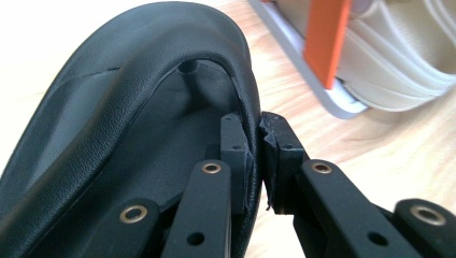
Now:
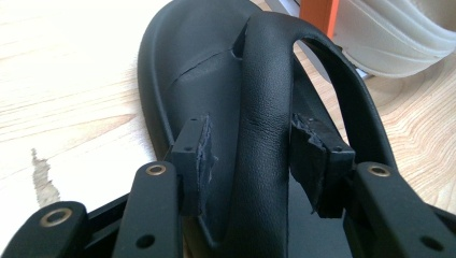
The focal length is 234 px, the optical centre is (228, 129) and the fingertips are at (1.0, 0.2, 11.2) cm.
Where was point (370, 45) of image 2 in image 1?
[371, 81]
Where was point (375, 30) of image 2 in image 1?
[376, 68]
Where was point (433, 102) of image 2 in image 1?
[430, 131]
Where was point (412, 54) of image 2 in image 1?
[409, 92]
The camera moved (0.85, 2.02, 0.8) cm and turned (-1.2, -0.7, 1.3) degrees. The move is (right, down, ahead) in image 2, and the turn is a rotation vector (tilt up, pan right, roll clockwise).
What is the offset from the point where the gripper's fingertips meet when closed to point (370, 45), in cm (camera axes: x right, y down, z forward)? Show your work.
Match in image 1: (371, 81)
Lens distortion: small
Without the rotation = (371, 81) rotated by (1.2, 0.7, -1.3) degrees = (374, 72)
Disparity in y = 72 - 45 = 27 px
Pixels from centre = 72 - 129 = -57 px
Depth = (focal length * move down - pixels from centre * move ahead) / disparity = (234 * 2.02 - (-57) * 0.8) / 27 = (472.68 - (-45.6)) / 27 = 518.28 / 27 = 19.2 cm
Right of the camera = (x - centre x) * depth / focal length = (370 - 228) * 19.2 / 234 = 11.7 cm
Down from the camera = (y - centre y) * depth / focal length = (45 - 129) * 19.2 / 234 = -6.9 cm
Offset = (right, down, depth) - fingertips = (11.7, -6.9, 19.2) - (1.0, 0.2, 11.2) = (10.7, -7.1, 8.0) cm
Between the fingers? no
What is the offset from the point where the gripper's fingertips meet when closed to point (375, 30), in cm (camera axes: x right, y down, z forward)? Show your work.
Match in image 1: (376, 68)
Lens distortion: small
Without the rotation = (376, 68) rotated by (1.2, 0.7, -1.3) degrees = (379, 59)
Disparity in y = 59 - 30 = 29 px
Pixels from centre = 59 - 129 = -70 px
Depth = (focal length * move down - pixels from centre * move ahead) / disparity = (234 * 2.02 - (-70) * 0.8) / 29 = (472.68 - (-56)) / 29 = 528.68 / 29 = 18.2 cm
Right of the camera: about 11.6 cm
Down from the camera: about -7.8 cm
Offset = (right, down, depth) - fingertips = (11.6, -7.8, 18.2) - (1.0, 0.2, 11.2) = (10.6, -8.0, 7.0) cm
Between the fingers? no
